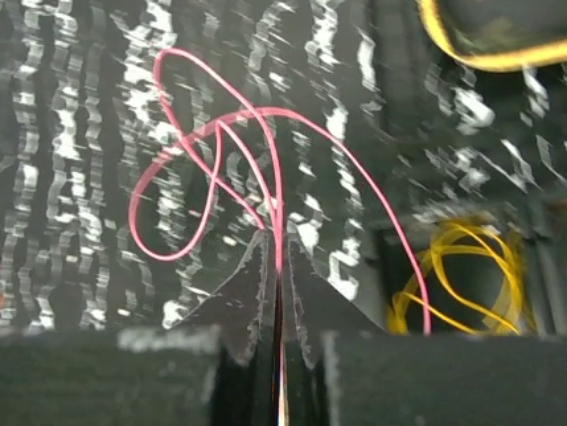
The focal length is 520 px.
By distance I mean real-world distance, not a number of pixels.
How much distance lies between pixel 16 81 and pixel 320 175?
1.370ft

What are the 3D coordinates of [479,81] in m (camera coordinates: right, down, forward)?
(0.178, -0.120, 0.463)

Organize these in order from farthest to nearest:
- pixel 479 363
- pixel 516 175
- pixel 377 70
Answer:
pixel 377 70
pixel 516 175
pixel 479 363

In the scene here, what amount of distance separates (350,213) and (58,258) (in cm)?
32.7

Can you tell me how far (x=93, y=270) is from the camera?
0.557 meters

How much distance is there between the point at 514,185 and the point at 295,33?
0.860 ft

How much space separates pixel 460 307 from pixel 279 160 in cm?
21.3

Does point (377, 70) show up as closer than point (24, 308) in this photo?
Yes

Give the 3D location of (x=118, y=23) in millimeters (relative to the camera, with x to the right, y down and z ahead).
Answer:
(-198, -227, 603)

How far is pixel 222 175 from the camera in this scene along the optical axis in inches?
20.78

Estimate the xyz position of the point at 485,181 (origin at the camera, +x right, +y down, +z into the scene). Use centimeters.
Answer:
(17.6, -2.7, 44.9)

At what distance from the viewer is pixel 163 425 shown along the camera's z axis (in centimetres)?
4.0

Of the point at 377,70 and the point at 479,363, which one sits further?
the point at 377,70

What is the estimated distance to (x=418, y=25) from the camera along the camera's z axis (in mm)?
489

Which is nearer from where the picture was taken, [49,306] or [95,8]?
[49,306]

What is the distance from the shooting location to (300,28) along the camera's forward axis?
0.527m

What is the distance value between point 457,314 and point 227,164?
25.9cm

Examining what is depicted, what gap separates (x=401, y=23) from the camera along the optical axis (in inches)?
19.47

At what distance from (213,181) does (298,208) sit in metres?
0.095

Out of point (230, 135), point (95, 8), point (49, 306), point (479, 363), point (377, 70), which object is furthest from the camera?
point (95, 8)

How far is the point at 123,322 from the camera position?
0.536 m

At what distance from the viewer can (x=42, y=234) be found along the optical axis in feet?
1.919

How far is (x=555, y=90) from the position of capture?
0.441m
